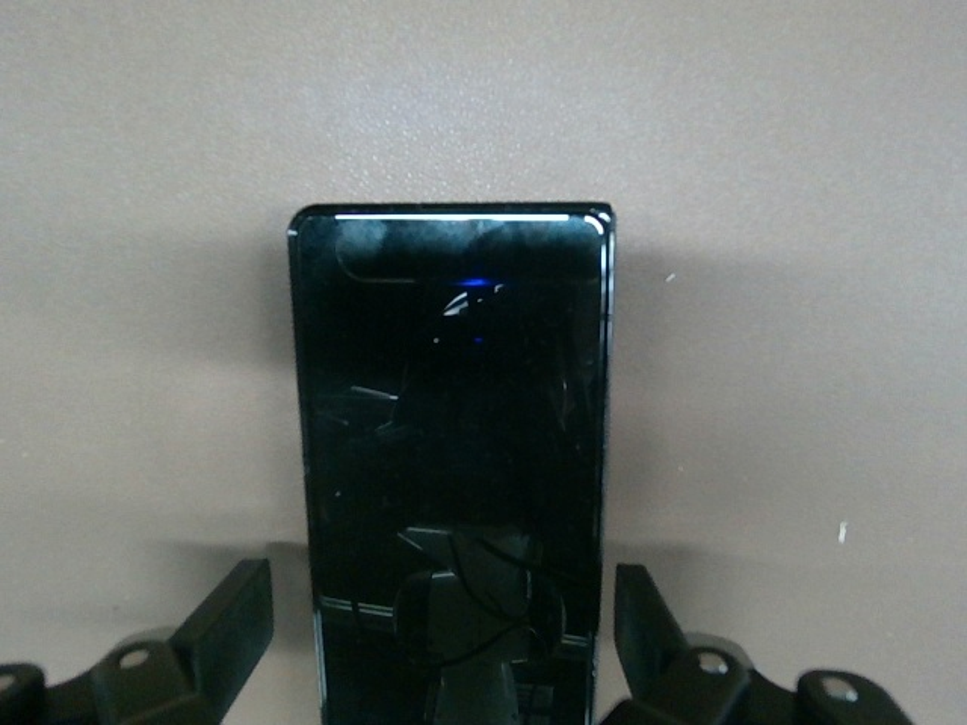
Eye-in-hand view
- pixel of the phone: (x=454, y=425)
